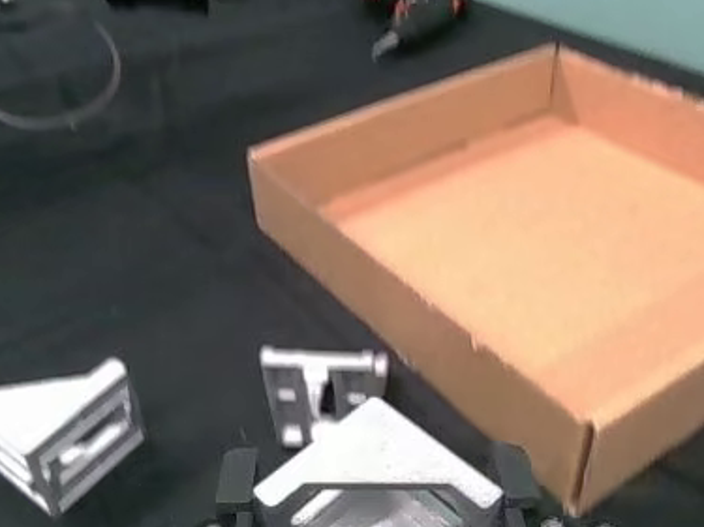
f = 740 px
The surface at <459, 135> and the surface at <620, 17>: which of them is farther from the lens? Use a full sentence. Of the surface at <459, 135> and the surface at <620, 17>, the one sitting further away is the surface at <620, 17>.
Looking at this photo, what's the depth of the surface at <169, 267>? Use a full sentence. Seen from the camera, the surface at <169, 267> lies at a depth of 0.338m.
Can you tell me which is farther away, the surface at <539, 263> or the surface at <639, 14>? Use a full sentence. Of the surface at <539, 263> and the surface at <639, 14>, the more distant from the viewpoint is the surface at <639, 14>.
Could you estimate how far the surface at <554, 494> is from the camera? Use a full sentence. The distance between the lens and the surface at <554, 494> is 0.234m.
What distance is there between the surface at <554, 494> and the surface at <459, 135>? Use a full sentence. Measured point to point, the surface at <554, 494> and the surface at <459, 135> are 0.227m apart.
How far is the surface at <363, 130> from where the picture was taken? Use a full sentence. In this image, the depth of the surface at <363, 130> is roughly 0.368m.
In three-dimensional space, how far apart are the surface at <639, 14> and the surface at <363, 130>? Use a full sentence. The distance from the surface at <639, 14> to the surface at <363, 130> is 0.600m.
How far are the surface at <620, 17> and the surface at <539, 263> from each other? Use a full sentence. From the surface at <620, 17> to the surface at <539, 263> it is 0.634m.
